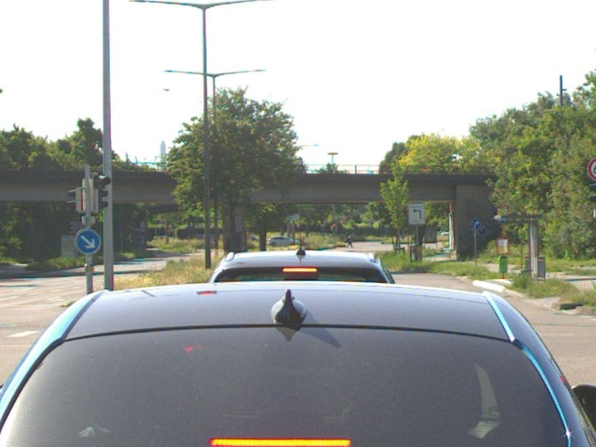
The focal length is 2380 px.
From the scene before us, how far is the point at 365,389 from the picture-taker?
186 inches

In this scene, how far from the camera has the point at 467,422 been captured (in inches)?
197

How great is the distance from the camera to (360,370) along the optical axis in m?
5.16

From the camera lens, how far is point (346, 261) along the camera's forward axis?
51.1 feet

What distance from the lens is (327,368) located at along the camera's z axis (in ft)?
16.3
